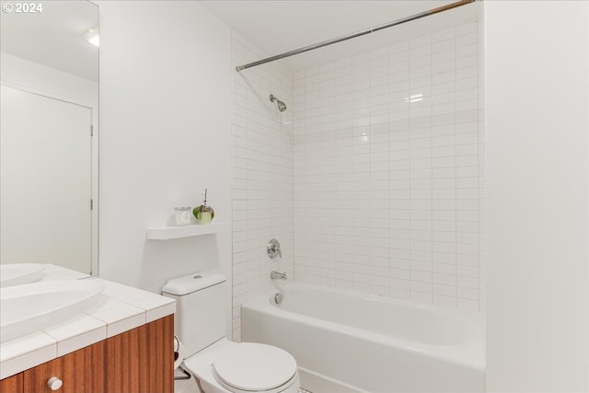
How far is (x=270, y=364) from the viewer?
144cm

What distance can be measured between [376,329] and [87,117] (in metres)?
2.35

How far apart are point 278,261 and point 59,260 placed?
1665 millimetres

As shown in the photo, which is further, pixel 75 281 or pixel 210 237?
pixel 210 237

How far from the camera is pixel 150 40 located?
160 cm

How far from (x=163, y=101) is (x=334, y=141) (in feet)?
4.90

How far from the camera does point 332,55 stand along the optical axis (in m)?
2.56

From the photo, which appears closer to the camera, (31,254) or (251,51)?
(31,254)

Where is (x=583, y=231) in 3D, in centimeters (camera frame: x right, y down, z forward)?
(36, 4, 37)

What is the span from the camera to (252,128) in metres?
2.36

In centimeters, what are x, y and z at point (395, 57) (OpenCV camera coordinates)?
(82, -113, 238)

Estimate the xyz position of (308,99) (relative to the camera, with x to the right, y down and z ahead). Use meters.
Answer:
(0.14, -0.93, 2.80)

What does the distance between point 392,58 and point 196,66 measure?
1550 mm

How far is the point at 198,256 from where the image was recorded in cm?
187

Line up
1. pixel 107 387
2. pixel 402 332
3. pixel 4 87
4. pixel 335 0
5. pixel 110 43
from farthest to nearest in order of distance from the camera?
pixel 402 332 > pixel 335 0 > pixel 110 43 > pixel 4 87 > pixel 107 387

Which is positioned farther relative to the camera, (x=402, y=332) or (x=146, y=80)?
(x=402, y=332)

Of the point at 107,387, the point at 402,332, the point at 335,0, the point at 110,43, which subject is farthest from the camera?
the point at 402,332

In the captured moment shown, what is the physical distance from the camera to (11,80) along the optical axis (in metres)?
1.12

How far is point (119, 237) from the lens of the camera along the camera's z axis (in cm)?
144

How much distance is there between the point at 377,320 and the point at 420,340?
1.07 feet

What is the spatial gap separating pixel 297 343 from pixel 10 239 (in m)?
1.59

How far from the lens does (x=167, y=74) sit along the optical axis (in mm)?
1692

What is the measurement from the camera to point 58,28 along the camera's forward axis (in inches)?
50.5
